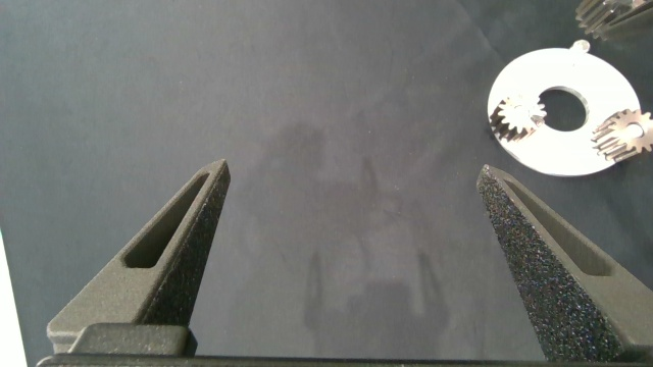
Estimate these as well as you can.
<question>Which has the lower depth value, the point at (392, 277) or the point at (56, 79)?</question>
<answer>point at (392, 277)</answer>
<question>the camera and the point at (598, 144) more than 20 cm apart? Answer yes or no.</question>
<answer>yes</answer>
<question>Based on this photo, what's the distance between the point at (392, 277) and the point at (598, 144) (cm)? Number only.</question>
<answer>23.3</answer>
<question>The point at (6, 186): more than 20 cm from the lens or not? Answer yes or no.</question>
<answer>yes</answer>
